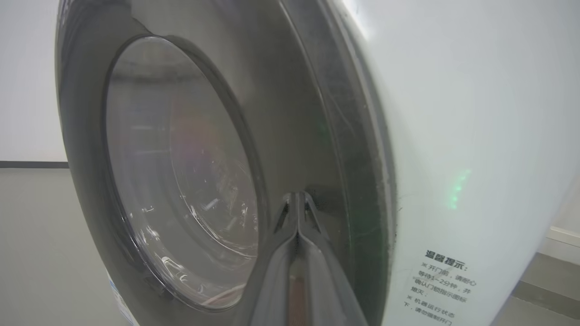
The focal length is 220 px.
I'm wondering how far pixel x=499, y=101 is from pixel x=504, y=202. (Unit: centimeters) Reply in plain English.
It's about 5.1 cm.
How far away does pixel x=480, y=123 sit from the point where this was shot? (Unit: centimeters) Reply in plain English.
Roughly 10.7 cm from the viewpoint.
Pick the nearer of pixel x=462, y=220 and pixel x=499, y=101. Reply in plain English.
That would be pixel x=499, y=101.
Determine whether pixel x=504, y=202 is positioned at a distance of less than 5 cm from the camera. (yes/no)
No.
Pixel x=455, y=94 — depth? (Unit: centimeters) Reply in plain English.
The depth is 11.0 cm.
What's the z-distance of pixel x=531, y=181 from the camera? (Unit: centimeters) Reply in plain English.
Maybe 10.1 cm.
